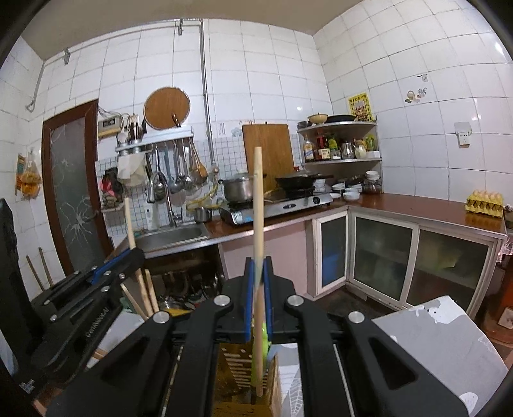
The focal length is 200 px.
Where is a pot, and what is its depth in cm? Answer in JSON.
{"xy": [237, 187], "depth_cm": 118.5}
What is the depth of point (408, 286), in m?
0.861
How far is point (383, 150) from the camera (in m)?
1.421
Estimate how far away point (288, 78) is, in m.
1.619
